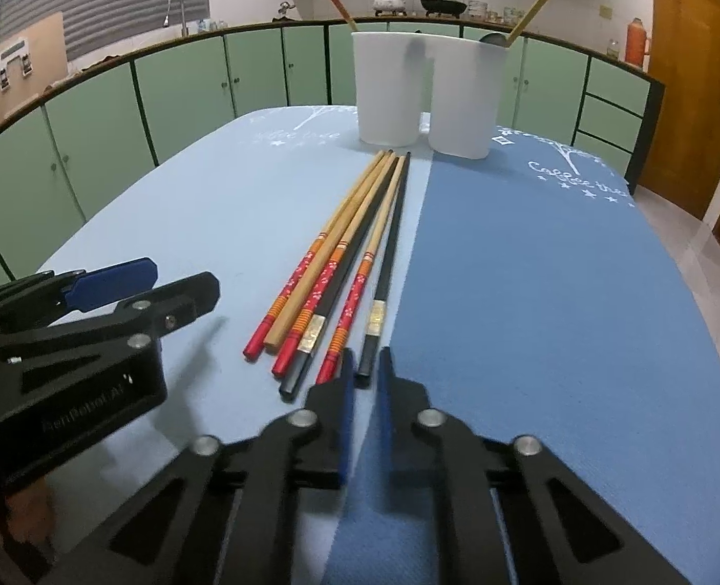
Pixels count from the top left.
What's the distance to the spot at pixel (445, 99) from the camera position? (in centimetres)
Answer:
about 25.1 cm
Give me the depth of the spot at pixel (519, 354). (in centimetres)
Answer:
about 13.0 cm
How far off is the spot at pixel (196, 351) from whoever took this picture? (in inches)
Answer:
about 5.3 in
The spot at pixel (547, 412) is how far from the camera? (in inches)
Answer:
about 4.3 in
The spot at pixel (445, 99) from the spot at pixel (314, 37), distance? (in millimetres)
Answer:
about 2037 mm
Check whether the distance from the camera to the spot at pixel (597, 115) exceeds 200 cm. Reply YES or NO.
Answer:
NO
